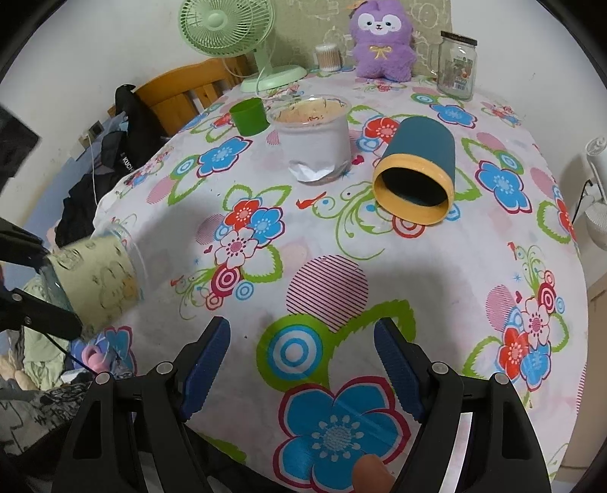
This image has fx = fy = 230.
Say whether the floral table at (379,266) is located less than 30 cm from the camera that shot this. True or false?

true

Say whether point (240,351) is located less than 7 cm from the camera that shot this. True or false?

false

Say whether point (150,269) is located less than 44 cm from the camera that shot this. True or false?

true

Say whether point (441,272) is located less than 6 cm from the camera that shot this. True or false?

false

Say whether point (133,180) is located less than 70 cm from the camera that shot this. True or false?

true

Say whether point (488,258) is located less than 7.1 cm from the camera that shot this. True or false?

false

